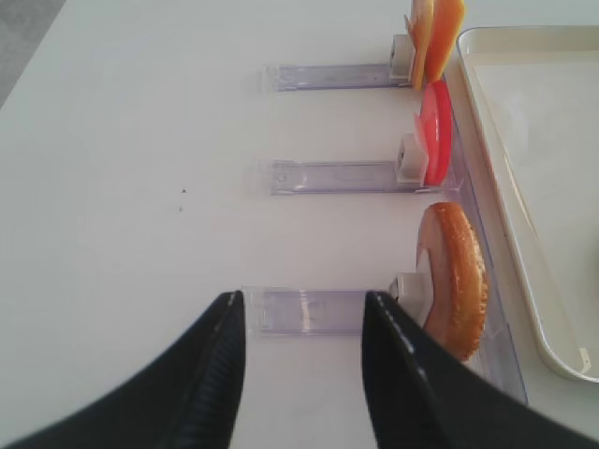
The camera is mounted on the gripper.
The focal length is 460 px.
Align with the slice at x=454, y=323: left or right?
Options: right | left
right
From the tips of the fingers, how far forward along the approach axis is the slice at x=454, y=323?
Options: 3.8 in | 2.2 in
3.8 in
